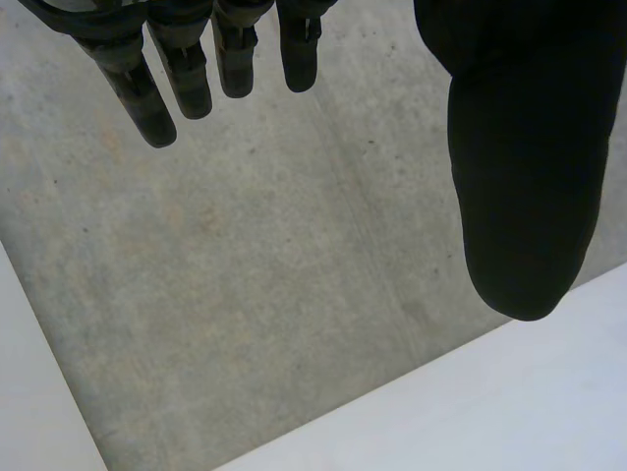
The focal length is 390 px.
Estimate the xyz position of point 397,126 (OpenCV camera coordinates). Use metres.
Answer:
(0.157, -0.204, 0.721)

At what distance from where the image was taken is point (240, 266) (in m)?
0.679

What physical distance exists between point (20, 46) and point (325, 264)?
0.623 meters

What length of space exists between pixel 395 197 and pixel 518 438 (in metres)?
0.420

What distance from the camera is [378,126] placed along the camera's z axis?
2.347 feet

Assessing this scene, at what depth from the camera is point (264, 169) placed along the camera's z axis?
0.685 metres

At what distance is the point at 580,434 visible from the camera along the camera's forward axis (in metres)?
0.441

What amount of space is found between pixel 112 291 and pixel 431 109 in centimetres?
66.1

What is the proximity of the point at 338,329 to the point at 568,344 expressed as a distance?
374 mm

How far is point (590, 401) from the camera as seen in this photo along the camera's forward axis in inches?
18.88

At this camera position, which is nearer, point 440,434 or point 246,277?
point 440,434

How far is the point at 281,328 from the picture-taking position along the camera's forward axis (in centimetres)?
68.9

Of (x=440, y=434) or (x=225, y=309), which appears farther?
(x=225, y=309)

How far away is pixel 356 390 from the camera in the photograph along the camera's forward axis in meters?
0.707

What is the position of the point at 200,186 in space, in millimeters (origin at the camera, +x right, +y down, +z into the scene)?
(-195, -85, 669)

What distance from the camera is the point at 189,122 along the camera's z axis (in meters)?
0.667

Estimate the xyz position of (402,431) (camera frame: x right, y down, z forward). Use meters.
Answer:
(0.132, 0.290, 0.566)

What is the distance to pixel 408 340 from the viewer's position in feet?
2.371

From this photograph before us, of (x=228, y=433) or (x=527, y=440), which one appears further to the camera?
(x=228, y=433)

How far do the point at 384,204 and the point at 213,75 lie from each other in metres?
0.380

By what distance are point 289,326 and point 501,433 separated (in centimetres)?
36.1
